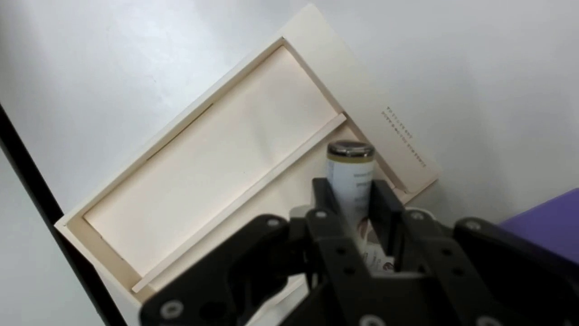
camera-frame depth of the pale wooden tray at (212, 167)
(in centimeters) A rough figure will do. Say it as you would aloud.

Thirty centimetres

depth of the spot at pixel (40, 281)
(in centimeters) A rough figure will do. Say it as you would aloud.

Thirty-two centimetres

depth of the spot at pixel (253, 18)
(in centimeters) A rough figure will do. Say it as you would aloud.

Twenty-nine centimetres

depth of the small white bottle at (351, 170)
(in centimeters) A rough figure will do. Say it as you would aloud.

Sixteen centimetres

